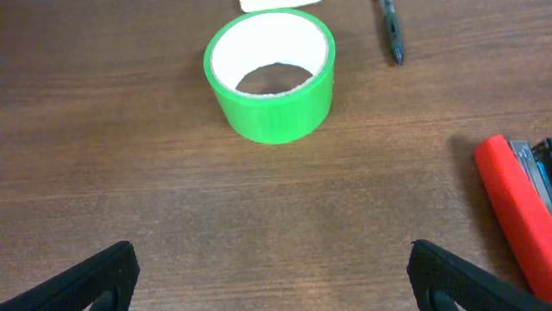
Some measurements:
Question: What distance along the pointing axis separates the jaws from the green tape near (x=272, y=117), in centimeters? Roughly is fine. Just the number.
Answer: 10

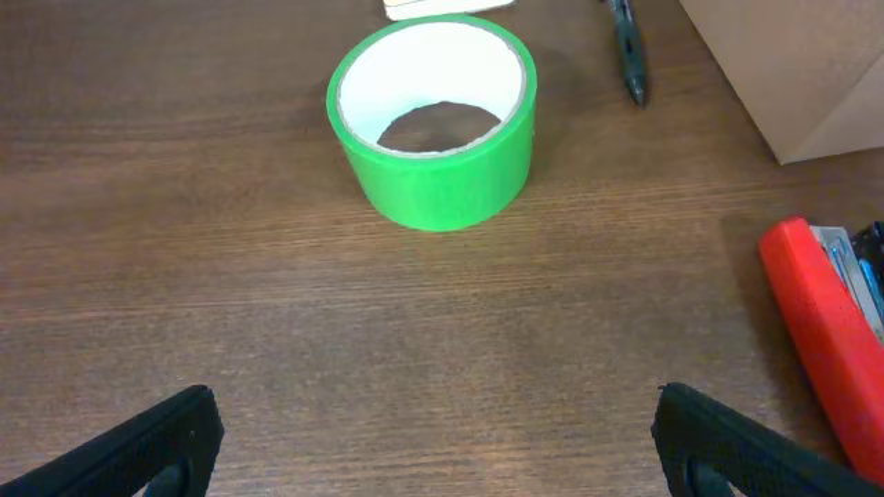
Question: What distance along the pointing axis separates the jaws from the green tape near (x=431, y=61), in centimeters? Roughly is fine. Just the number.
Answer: 17

